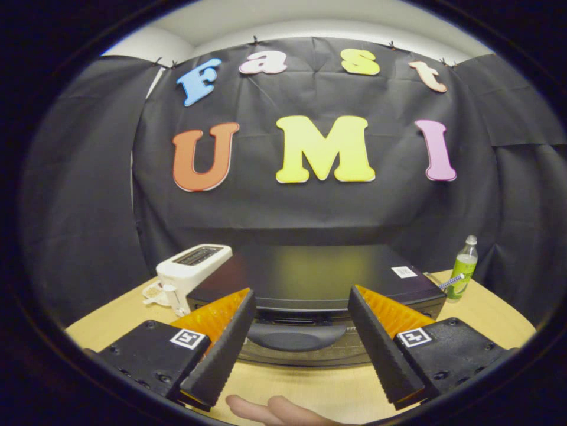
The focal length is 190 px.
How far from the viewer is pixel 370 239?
59.1 cm

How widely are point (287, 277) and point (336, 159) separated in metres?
0.51

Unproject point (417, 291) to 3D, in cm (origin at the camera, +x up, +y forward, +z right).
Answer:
(-10.9, 16.5, 15.8)

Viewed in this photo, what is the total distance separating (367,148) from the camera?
0.60 m

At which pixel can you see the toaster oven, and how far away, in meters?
[315, 278], 0.247 meters

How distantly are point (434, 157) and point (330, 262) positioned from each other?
2.120 feet

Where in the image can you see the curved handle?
[295, 336]

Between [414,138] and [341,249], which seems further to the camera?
[414,138]

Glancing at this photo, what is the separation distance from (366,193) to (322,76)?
63.2 cm

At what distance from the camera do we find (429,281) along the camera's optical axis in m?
0.18

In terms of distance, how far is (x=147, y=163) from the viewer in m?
0.68

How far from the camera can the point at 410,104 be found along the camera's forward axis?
0.54 m

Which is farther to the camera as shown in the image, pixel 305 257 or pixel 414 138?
pixel 414 138

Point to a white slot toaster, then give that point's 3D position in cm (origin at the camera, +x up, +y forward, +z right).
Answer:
(192,273), at (-13.4, 33.0, -18.5)

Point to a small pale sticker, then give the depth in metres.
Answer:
[404,271], 0.231 metres

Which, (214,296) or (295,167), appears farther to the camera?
(295,167)

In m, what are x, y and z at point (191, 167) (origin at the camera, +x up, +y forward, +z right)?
(0.206, 0.680, -0.372)

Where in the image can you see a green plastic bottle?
(463, 269)

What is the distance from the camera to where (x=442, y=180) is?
532mm

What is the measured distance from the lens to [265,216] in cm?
63.9

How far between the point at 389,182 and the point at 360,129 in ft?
0.83

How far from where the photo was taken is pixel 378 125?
59.1cm
